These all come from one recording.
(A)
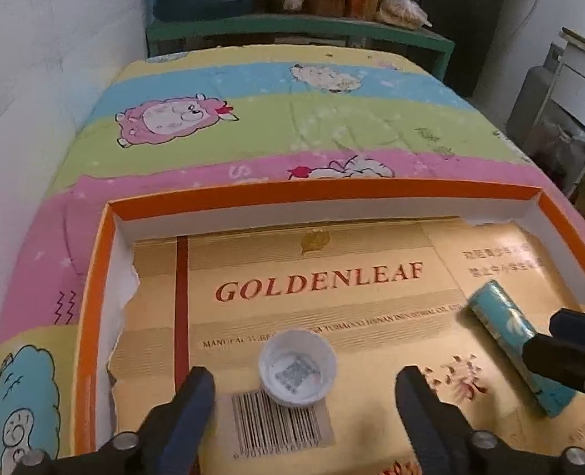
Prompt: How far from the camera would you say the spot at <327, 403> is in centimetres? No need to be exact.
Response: 12 cm

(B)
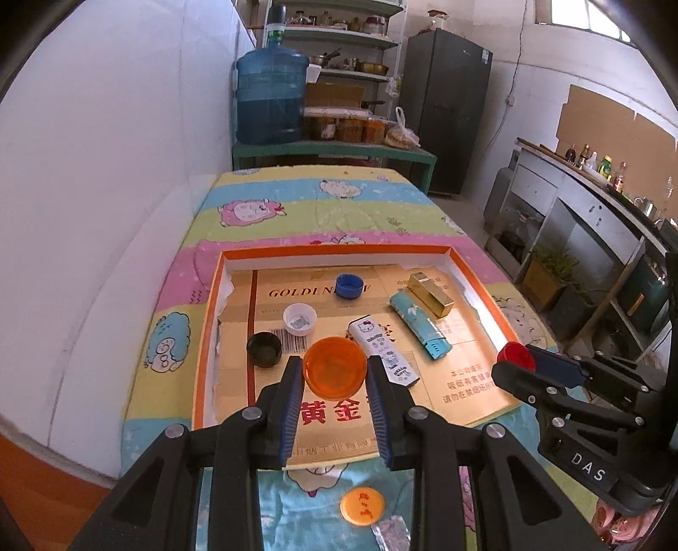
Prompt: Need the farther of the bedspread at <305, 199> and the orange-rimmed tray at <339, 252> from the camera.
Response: the bedspread

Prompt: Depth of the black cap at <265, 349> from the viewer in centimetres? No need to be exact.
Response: 21 cm

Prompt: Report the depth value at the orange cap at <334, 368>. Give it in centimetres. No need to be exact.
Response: 12 cm

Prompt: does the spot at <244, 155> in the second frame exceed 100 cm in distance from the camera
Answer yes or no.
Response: no

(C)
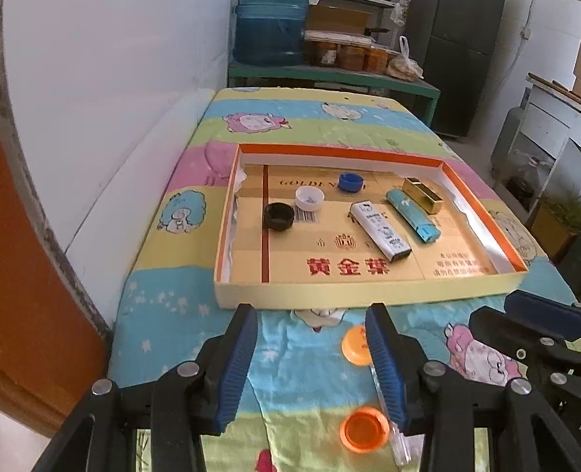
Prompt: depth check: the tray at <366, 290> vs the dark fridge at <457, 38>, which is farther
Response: the dark fridge

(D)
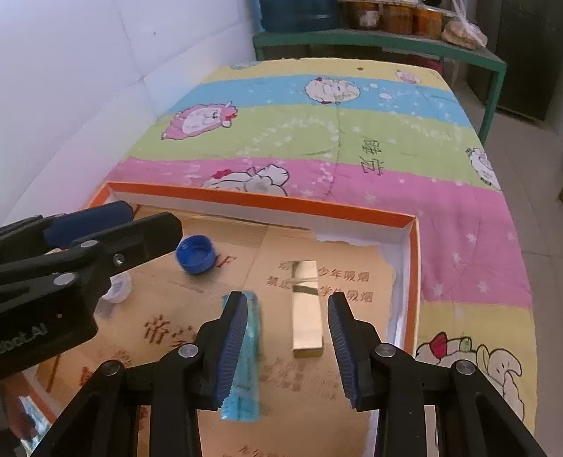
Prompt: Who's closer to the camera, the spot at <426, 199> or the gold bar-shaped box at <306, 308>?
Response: the gold bar-shaped box at <306, 308>

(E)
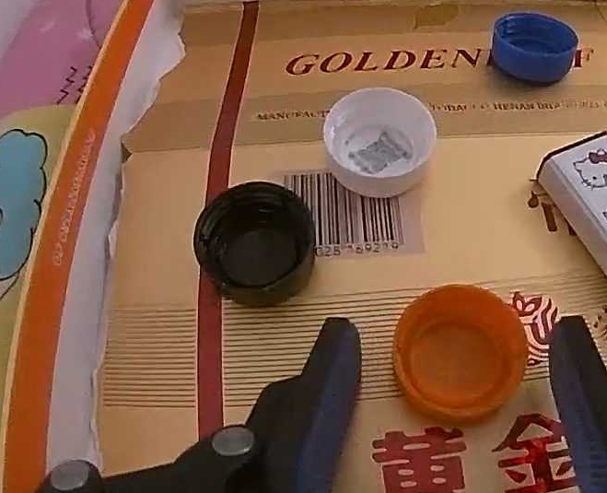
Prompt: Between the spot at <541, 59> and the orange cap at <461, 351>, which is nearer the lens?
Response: the orange cap at <461, 351>

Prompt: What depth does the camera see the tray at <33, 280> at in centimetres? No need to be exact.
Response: 12 cm

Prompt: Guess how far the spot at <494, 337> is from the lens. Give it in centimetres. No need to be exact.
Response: 12 cm

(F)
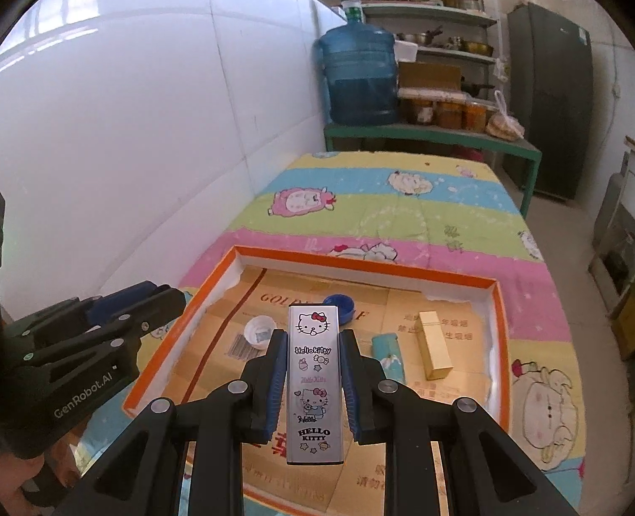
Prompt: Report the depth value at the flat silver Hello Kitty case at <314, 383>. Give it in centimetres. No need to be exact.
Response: 10 cm

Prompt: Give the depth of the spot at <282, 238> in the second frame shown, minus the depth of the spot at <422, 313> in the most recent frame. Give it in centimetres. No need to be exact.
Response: 15 cm

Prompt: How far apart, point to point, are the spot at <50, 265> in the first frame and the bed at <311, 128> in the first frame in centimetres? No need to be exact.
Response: 23 cm

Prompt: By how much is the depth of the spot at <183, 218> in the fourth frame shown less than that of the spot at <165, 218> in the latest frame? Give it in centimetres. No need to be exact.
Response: 7 cm

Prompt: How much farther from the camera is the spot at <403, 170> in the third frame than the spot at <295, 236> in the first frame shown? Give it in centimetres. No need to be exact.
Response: 21 cm

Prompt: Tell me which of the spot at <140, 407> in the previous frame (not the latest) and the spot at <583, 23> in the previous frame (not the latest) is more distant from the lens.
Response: the spot at <583, 23> in the previous frame (not the latest)

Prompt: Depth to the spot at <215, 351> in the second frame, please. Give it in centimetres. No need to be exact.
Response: 21 cm

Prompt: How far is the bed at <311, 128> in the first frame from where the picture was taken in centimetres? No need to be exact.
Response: 30 cm

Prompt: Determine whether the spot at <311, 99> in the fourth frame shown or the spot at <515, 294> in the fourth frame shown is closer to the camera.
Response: the spot at <515, 294> in the fourth frame shown

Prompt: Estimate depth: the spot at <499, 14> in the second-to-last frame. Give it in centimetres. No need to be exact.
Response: 20 cm

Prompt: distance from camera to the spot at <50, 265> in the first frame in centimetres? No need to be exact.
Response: 17 cm

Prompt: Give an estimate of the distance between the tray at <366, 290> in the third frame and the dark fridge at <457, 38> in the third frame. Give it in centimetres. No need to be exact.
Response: 218 cm

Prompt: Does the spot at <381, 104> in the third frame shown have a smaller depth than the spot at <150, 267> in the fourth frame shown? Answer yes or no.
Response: no

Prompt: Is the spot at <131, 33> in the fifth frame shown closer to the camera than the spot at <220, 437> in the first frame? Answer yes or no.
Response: no

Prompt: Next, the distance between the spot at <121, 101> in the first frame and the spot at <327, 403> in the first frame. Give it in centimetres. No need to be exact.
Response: 38 cm

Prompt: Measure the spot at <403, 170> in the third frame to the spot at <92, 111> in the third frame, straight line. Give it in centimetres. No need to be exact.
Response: 39 cm

